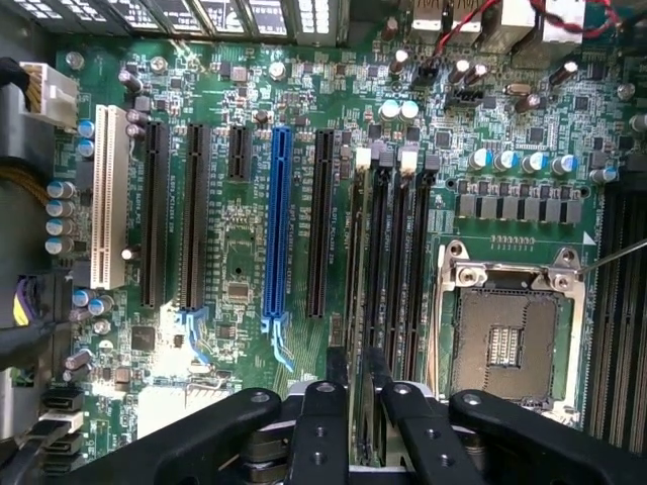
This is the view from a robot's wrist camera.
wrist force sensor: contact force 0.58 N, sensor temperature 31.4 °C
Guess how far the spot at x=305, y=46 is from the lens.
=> About 19.2 cm.
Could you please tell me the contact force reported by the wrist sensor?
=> The wrist sensor reports a contact force of 0.58 N.
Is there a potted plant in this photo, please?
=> No, there isn't.
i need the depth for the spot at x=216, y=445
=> About 8.4 cm.
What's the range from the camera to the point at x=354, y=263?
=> About 19.5 cm.
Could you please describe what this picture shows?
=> It shows a robot's black gripper reaching over a green computer motherboard with several expansion slots, memory slots and a processor socket.
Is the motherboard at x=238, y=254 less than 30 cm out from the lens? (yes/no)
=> Yes.
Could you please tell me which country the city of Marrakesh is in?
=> Morocco
